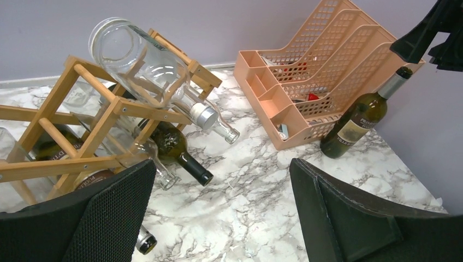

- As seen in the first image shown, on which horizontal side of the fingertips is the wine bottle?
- Left
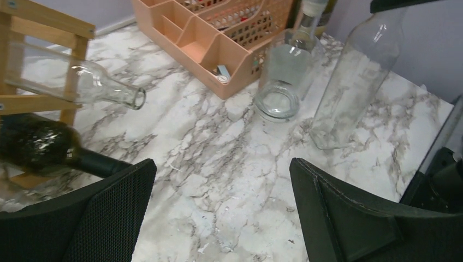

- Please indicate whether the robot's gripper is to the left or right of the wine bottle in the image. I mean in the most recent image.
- Right
